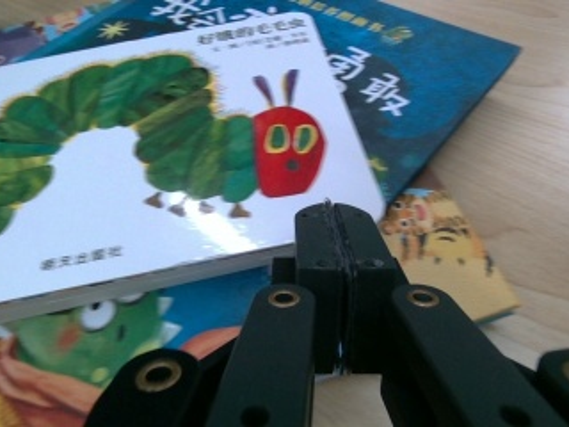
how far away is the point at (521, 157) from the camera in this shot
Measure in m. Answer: 0.173 m
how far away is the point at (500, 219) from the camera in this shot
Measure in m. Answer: 0.158 m
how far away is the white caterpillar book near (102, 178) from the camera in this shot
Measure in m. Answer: 0.143 m
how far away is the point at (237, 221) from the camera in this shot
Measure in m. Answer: 0.127 m
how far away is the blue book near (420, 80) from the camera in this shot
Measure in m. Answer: 0.168 m
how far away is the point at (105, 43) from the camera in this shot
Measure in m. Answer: 0.219 m
